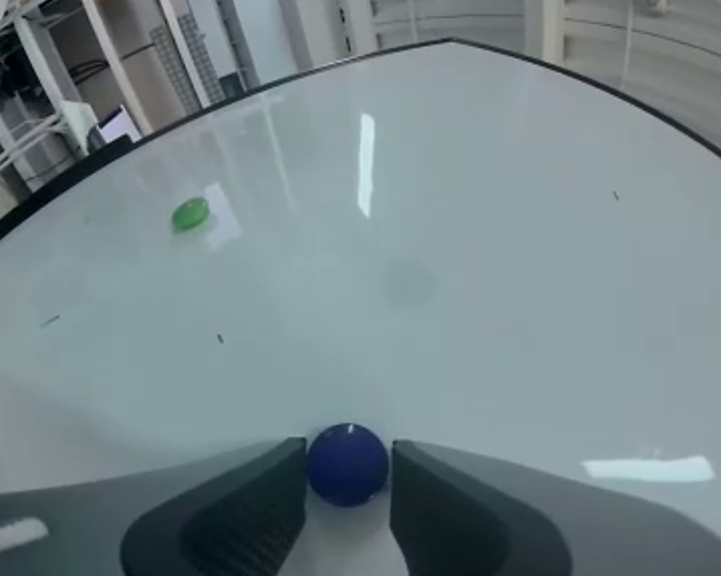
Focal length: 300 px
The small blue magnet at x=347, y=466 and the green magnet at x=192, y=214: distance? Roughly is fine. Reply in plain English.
The actual distance between the small blue magnet at x=347, y=466 and the green magnet at x=192, y=214 is close to 19 cm.
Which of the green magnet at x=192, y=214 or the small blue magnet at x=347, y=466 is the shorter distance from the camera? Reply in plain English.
Of the green magnet at x=192, y=214 and the small blue magnet at x=347, y=466, the lower depth value goes to the small blue magnet.
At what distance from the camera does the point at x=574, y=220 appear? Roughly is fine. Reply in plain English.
The point at x=574, y=220 sits 17 cm from the camera.
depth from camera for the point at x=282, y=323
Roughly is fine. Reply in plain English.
In camera coordinates, the point at x=282, y=323 has a depth of 14 cm.
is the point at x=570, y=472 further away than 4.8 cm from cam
Yes.
